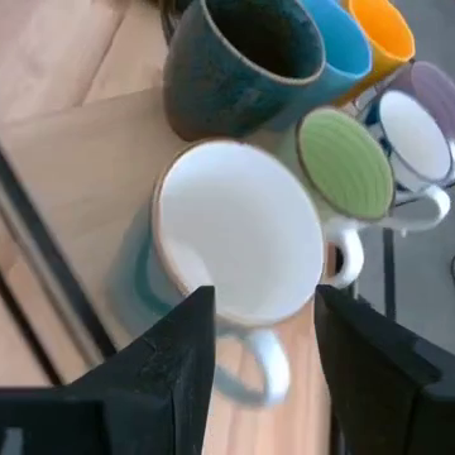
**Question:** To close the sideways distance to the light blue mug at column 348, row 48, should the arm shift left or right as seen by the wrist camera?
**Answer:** right

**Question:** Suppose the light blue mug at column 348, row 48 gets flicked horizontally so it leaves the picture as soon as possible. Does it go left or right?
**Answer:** right

